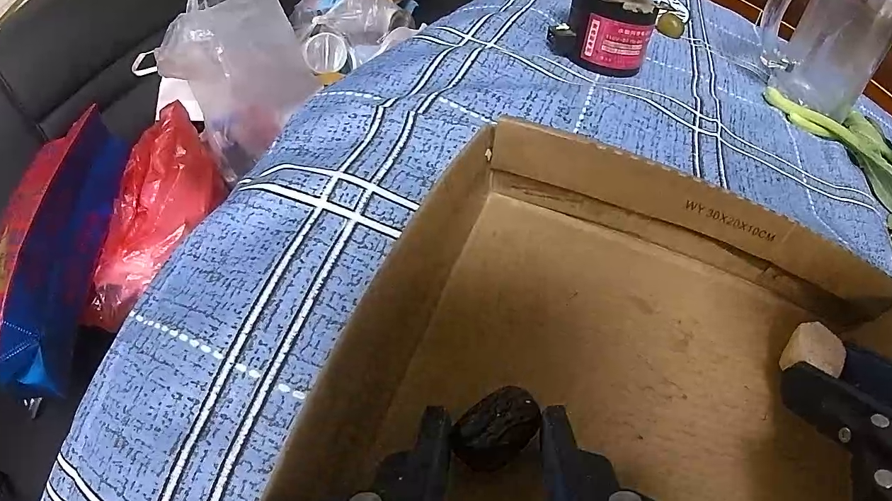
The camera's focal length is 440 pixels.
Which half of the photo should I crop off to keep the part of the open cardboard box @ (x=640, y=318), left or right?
Left.

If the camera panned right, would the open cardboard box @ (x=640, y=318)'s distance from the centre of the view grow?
No.

